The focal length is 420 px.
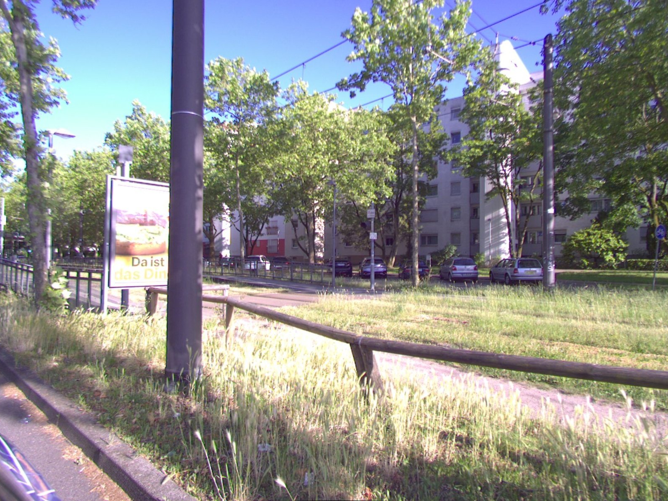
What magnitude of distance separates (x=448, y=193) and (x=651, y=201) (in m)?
20.9

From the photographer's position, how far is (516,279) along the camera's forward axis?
68.8 feet

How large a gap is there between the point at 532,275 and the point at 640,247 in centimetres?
2246

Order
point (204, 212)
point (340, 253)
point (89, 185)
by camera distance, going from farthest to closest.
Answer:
point (340, 253), point (89, 185), point (204, 212)

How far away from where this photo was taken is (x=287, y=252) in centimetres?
6140

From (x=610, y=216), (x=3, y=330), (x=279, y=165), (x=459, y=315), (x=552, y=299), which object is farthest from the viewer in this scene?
(x=610, y=216)

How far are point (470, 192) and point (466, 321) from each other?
1550 inches

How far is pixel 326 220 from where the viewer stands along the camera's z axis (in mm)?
46308

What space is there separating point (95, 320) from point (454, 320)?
6919 millimetres

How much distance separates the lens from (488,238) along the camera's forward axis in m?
39.7

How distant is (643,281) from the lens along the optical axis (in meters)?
22.4

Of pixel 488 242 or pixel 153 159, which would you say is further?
pixel 488 242

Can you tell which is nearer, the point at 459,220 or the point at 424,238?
the point at 459,220

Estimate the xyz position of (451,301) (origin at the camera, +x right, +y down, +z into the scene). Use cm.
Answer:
(348, 146, 1225)

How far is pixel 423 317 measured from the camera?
919 cm

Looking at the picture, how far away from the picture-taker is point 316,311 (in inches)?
398

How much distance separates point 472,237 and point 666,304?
123ft

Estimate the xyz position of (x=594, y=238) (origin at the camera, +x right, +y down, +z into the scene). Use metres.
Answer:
(21.40, -0.96, 33.75)

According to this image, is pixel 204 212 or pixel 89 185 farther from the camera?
pixel 89 185

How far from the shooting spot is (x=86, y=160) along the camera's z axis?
42.4 metres

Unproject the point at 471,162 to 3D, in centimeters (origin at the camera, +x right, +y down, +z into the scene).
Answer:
(1056, -662, 3189)

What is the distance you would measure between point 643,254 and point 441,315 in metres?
35.8

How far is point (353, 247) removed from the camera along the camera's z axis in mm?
54307
